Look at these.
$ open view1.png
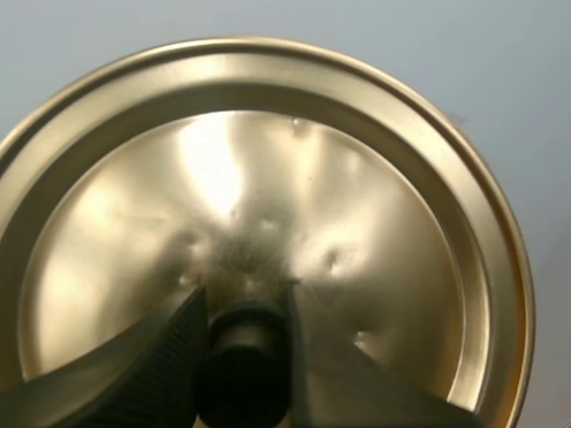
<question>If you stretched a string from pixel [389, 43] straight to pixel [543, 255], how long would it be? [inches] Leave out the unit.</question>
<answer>10.5</answer>
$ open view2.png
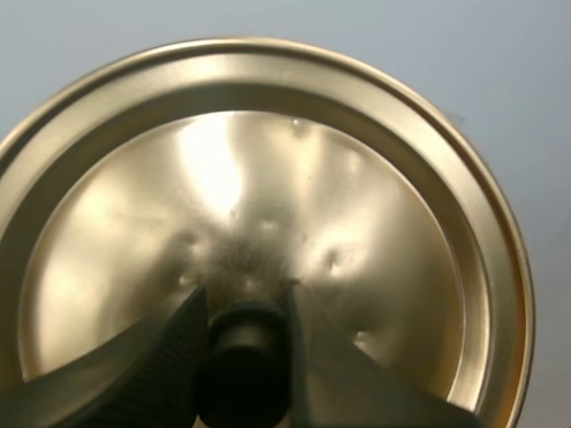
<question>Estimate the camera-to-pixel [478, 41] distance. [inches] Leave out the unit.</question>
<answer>12.8</answer>
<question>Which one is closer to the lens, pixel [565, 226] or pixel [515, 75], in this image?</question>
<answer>pixel [515, 75]</answer>
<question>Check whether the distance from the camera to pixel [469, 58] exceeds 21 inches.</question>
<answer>no</answer>
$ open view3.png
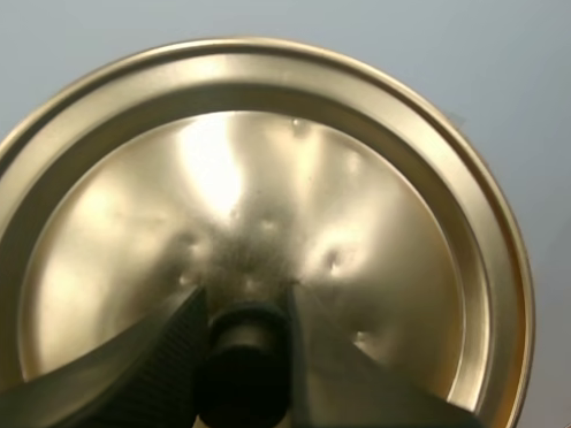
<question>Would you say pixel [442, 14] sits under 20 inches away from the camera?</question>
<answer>yes</answer>
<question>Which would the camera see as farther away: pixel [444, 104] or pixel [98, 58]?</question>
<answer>pixel [444, 104]</answer>
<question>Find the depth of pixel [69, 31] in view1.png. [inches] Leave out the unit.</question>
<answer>10.8</answer>
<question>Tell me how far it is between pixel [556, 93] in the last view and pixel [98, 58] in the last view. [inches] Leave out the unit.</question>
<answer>13.8</answer>
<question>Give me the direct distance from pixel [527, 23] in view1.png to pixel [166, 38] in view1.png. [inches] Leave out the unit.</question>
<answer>10.5</answer>
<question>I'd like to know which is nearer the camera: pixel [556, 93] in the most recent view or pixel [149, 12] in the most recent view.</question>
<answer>pixel [149, 12] in the most recent view</answer>
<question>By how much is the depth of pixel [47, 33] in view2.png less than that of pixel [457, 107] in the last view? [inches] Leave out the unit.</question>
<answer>2.6</answer>
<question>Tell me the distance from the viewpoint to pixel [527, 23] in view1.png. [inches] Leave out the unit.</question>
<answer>12.9</answer>
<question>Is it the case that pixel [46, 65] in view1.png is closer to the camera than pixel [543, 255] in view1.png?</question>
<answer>yes</answer>
